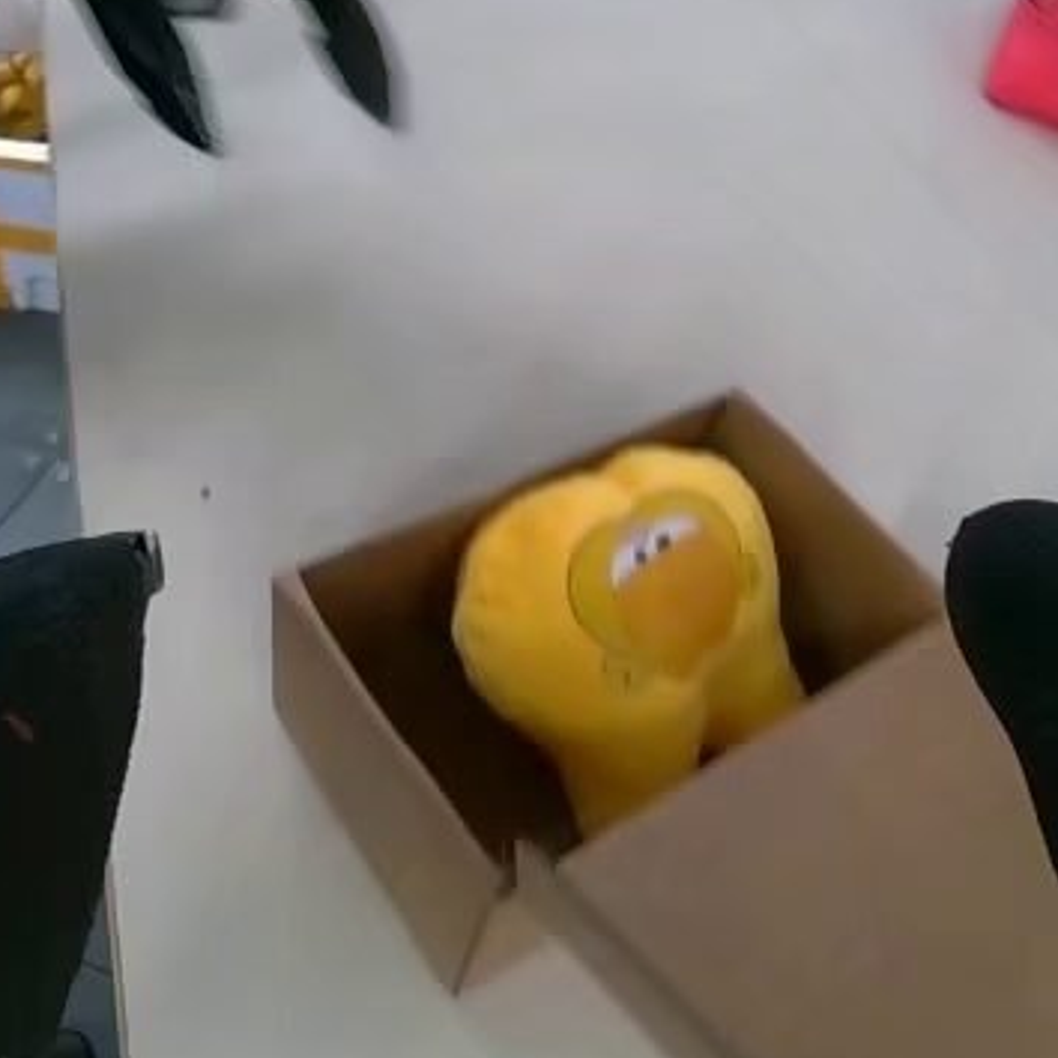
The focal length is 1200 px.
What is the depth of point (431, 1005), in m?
0.261
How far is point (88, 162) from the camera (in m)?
0.459
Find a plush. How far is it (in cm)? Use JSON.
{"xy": [617, 596], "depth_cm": 26.6}
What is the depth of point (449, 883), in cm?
24.2
